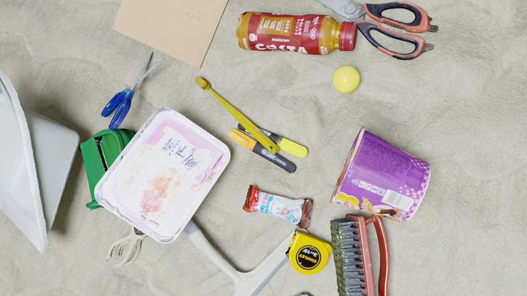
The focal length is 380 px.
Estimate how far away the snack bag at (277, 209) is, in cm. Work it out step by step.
Edges: (246, 195), (310, 214)
Physical size parallel to the image plane ≈ 10.0 cm
Size in the image = √((310 − 246)² + (214 − 195)²) = 67 px
Distance = focal length × physical size / size in the image = 380 × 10.0 / 67 = 56.7 cm
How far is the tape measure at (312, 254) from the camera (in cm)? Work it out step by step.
Edges: (289, 245), (327, 260)
Physical size parallel to the image plane ≈ 5.9 cm
Size in the image = √((327 − 289)² + (260 − 245)²) = 41 px
Distance = focal length × physical size / size in the image = 380 × 5.9 / 41 = 54.7 cm
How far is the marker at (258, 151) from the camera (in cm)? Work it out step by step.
Edges: (229, 130), (295, 170)
Physical size parallel to the image plane ≈ 12.0 cm
Size in the image = √((295 − 229)² + (170 − 130)²) = 77 px
Distance = focal length × physical size / size in the image = 380 × 12.0 / 77 = 59.2 cm
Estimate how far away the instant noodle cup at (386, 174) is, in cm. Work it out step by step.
Edges: (344, 164), (423, 197)
Physical size parallel to the image plane ≈ 11.2 cm
Size in the image = √((423 − 344)² + (197 − 164)²) = 86 px
Distance = focal length × physical size / size in the image = 380 × 11.2 / 86 = 49.5 cm
